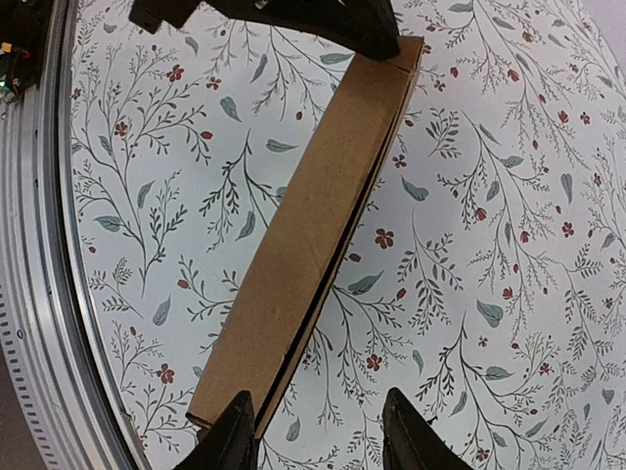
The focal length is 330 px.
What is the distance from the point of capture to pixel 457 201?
10.84 inches

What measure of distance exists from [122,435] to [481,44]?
573mm

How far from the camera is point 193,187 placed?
27.7 cm

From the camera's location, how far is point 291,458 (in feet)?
0.839

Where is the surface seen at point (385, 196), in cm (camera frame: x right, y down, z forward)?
(6.0, -3.1, 27.6)

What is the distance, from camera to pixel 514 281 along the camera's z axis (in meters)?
0.269

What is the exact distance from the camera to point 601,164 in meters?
0.279

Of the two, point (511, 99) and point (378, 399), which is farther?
point (511, 99)

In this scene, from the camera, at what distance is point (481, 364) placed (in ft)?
0.861

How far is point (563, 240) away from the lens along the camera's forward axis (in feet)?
0.892

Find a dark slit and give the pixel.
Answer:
(330,268)

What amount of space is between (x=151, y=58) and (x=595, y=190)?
0.501m

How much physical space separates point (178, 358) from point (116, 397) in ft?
0.349

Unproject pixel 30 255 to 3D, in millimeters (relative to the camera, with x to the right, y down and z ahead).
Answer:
(-309, 24, 272)

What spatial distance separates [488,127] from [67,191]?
438 mm

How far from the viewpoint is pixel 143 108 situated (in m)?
0.284

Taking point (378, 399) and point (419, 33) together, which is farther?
point (419, 33)
